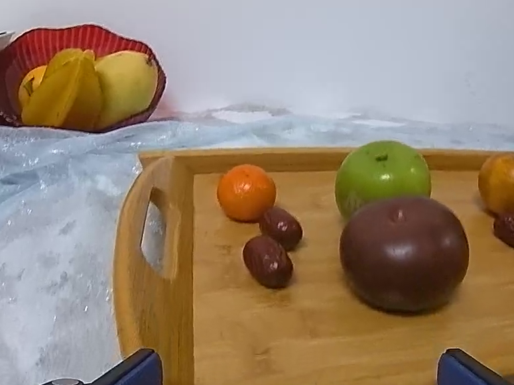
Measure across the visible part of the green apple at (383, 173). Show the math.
Real size: about 5.8 cm
Endpoints: (334, 189), (425, 161)
Size in pixels = sqrt((425 - 334)^2 + (189 - 161)^2) = 95 px
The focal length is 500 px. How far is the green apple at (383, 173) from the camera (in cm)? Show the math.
Depth = focal length * real size / size in pixels = 500 * 5.8 / 95 = 30.5 cm
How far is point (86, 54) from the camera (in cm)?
42.7
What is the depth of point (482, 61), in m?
0.732
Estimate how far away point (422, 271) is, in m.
0.229
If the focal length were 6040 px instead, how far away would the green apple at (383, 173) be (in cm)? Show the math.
Depth = focal length * real size / size in pixels = 6040 * 5.8 / 95 = 368.8 cm
